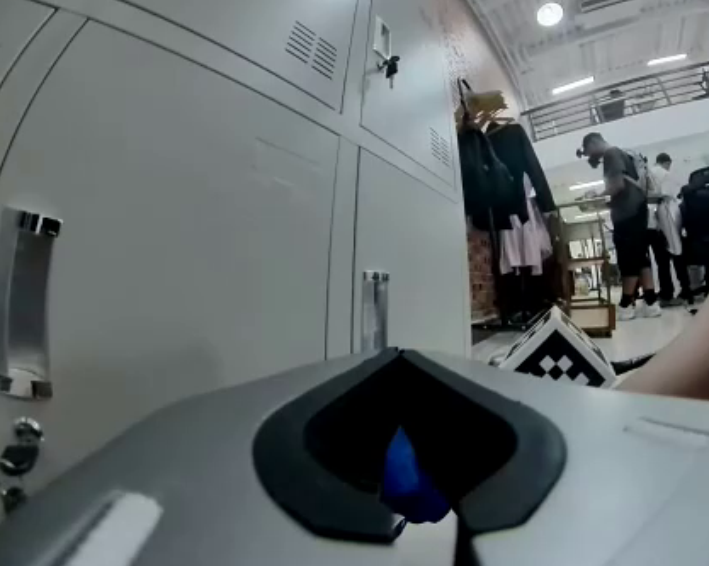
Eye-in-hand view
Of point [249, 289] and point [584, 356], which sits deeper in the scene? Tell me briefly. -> The more distant is point [249, 289].
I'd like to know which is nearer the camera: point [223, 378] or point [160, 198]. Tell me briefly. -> Point [160, 198], I think.
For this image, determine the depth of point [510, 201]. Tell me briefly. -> 120.7 centimetres.
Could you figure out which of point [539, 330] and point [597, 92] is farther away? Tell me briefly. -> point [597, 92]
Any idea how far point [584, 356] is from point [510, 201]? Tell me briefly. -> Close to 138.2 centimetres.
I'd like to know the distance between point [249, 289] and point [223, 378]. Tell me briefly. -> ~6.8 centimetres
